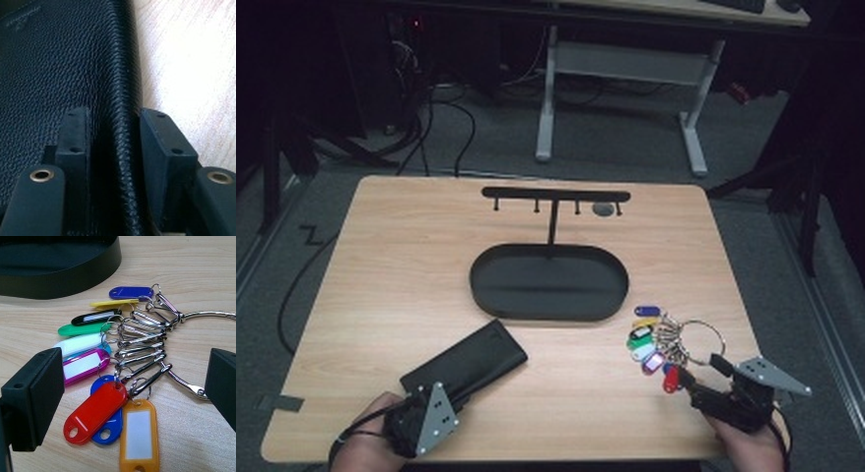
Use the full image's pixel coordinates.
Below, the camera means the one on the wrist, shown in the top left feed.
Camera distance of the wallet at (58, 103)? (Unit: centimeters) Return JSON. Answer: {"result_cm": 12.3}
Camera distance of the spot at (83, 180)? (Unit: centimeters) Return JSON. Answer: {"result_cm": 7.5}
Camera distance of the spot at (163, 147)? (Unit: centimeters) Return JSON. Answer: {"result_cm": 7.7}
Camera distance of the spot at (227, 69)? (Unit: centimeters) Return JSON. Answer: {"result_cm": 13.2}
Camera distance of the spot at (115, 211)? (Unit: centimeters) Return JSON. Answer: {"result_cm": 8.7}
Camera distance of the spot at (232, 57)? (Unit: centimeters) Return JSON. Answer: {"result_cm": 13.5}
